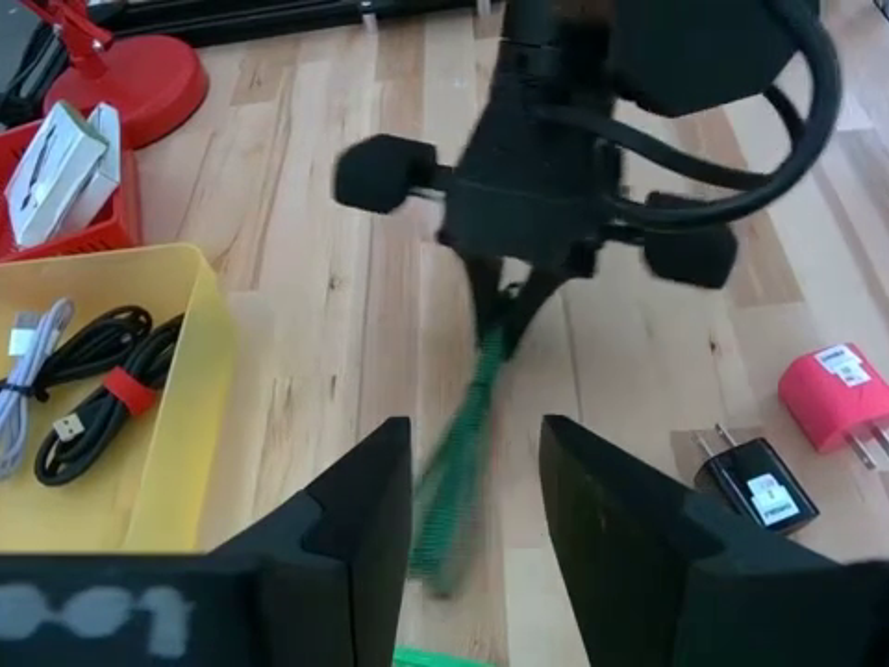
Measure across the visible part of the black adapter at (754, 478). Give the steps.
True span: about 6.4 cm
Edge pixels: (697, 444), (818, 516)
Span in pixels = sqrt((818 - 697)^2 + (516 - 444)^2) = 141 px
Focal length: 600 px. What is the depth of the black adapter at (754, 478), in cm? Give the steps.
Depth = focal length * true span / span in pixels = 600 * 6.4 / 141 = 27.2 cm
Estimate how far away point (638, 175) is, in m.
0.41
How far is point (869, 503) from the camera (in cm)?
27.5
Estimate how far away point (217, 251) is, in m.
0.43
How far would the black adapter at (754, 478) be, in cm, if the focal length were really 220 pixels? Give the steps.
Depth = focal length * true span / span in pixels = 220 * 6.4 / 141 = 10.0 cm
